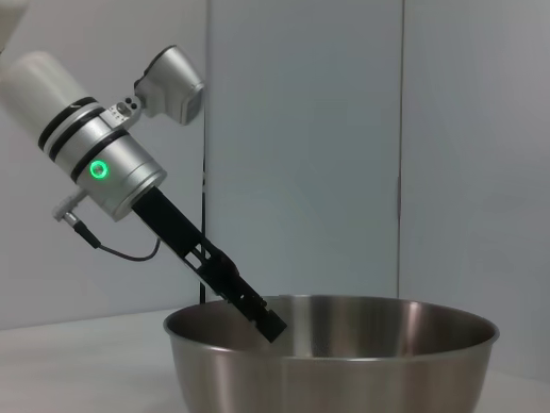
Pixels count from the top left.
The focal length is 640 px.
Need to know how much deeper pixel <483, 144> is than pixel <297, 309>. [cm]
14.8
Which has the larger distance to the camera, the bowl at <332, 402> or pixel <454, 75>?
pixel <454, 75>
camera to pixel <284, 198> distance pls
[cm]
90.3
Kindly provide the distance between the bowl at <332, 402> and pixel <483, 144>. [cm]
42.6
